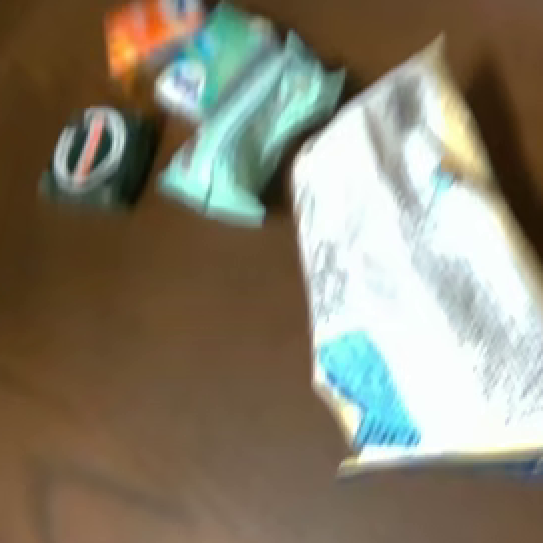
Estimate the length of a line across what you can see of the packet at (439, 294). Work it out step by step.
True span ≈ 10.3 cm
Edge pixels: (315, 360), (529, 247)
Span in the image = √((529 - 315)² + (360 - 247)²) = 242 px
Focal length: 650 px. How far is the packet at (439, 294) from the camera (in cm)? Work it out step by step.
Distance = focal length × true span / span in the image = 650 × 10.3 / 242 = 27.7 cm
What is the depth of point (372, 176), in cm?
29.1
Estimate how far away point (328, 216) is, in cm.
28.8
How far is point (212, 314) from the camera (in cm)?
37.8
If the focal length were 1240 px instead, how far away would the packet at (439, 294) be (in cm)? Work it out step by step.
Distance = focal length × true span / span in the image = 1240 × 10.3 / 242 = 52.8 cm
